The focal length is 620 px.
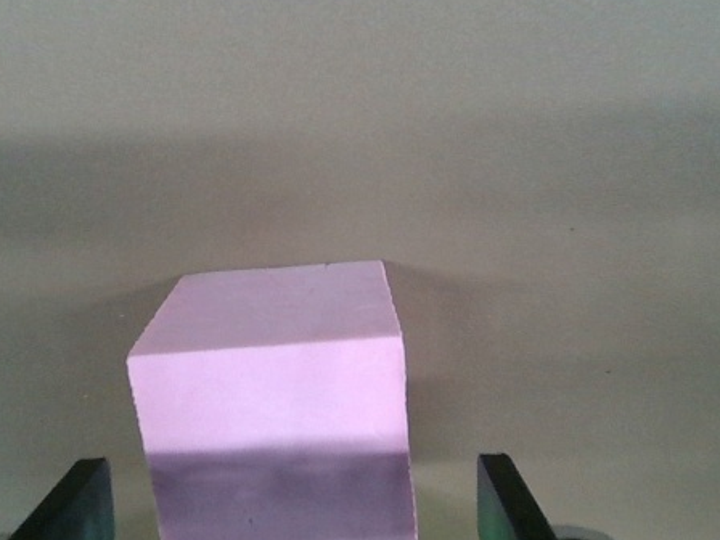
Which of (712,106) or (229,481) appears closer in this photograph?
(229,481)

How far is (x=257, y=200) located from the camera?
0.182 meters

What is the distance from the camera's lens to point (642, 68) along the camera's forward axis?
0.171m

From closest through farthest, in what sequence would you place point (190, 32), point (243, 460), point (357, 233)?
1. point (243, 460)
2. point (190, 32)
3. point (357, 233)

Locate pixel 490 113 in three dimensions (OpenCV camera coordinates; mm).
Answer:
(37, -44, 174)

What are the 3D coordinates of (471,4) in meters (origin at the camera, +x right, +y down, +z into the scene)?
(0.030, -0.071, 0.163)

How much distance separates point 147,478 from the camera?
21.8cm

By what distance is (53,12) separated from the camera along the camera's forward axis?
0.520 ft

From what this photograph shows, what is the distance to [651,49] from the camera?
16.9 centimetres

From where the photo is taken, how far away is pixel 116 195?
0.179 meters

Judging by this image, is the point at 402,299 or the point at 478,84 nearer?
the point at 478,84

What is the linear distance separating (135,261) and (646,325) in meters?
0.160

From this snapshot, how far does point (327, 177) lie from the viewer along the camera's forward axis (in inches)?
7.09

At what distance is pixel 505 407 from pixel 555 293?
0.043 m

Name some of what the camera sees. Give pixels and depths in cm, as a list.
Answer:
- light purple block [278, 405]: 13.3 cm

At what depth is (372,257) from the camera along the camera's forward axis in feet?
0.623

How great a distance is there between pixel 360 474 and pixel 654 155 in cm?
12.2
